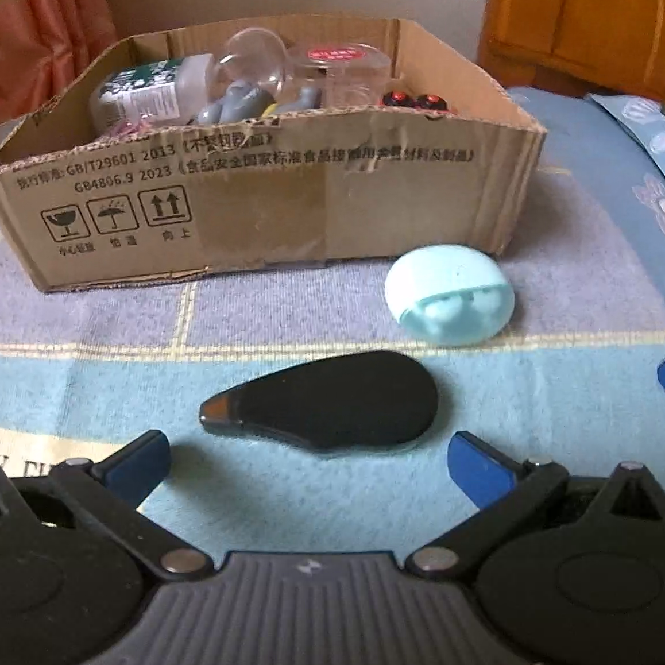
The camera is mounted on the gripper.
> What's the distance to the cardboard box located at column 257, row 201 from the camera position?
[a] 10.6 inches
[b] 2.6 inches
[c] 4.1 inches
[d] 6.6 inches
[d] 6.6 inches
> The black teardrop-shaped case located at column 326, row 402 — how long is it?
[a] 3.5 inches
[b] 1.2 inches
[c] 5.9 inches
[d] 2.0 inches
[a] 3.5 inches
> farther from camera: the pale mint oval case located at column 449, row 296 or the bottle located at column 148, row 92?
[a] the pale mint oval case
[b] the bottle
[b] the bottle
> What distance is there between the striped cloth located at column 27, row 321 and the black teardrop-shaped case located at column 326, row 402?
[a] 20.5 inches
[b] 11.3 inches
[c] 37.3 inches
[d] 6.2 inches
[d] 6.2 inches
